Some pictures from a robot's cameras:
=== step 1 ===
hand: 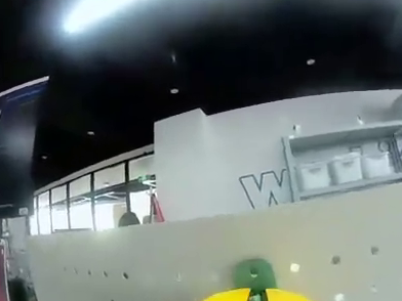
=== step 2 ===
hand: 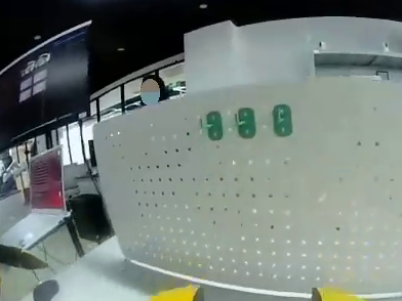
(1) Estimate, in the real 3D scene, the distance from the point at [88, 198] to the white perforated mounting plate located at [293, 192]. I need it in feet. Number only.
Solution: 9.0
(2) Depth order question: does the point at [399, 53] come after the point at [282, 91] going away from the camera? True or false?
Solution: true
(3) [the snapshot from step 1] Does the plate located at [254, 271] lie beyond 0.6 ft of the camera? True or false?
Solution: false
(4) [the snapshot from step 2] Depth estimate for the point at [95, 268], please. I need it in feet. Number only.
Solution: 1.7
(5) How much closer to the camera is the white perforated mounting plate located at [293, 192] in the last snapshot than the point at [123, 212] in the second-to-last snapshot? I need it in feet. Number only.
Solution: 11.6
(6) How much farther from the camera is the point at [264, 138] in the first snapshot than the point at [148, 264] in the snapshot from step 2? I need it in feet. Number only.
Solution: 7.2
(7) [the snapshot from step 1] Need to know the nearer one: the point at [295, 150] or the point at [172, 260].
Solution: point at [172, 260]
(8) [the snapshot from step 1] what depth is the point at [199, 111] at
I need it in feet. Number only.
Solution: 9.8
